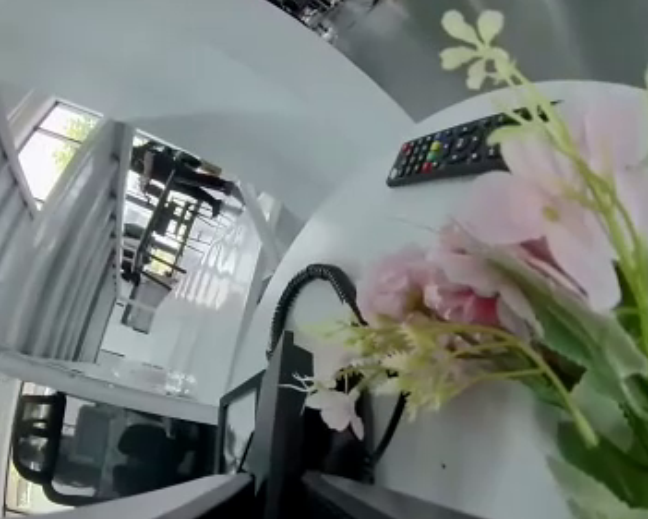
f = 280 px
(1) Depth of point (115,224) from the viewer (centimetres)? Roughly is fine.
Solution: approx. 90 cm
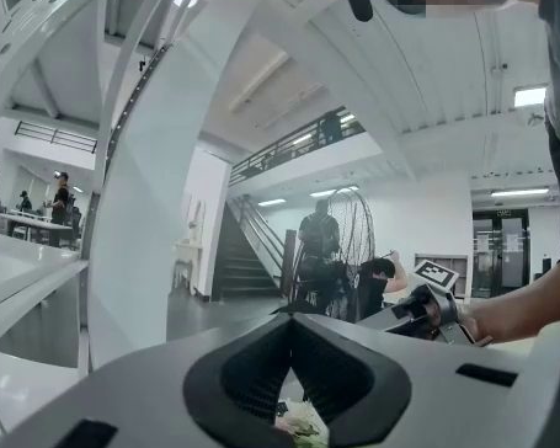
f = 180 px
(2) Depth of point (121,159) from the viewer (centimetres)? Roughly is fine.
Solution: approx. 41 cm
